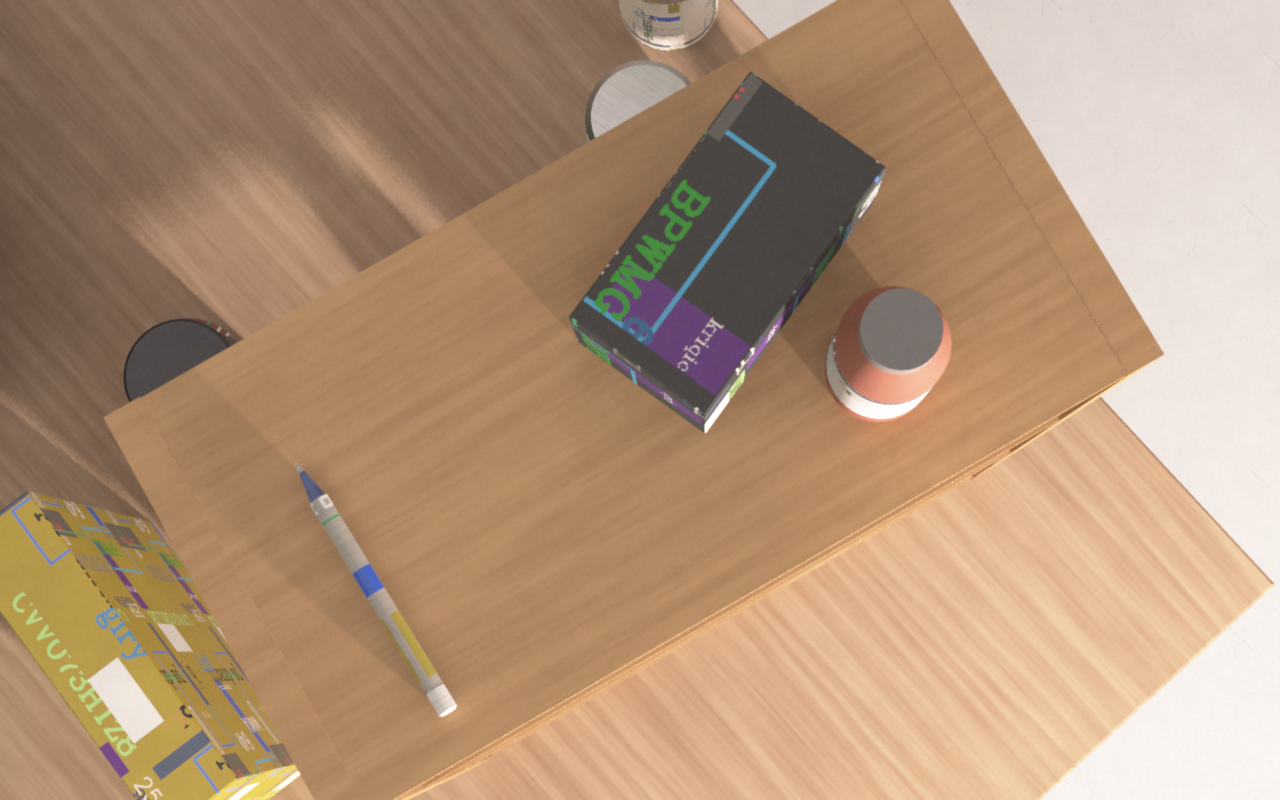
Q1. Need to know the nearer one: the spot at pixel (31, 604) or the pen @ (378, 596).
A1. The pen @ (378, 596).

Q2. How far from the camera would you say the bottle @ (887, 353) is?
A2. 86.5cm.

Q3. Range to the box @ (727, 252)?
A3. 91.9cm.

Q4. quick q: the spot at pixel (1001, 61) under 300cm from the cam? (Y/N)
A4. Y.

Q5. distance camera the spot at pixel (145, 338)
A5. 145.5cm.

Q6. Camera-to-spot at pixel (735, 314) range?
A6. 91.7cm.

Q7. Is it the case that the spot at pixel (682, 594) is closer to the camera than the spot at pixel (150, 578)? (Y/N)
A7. Y.

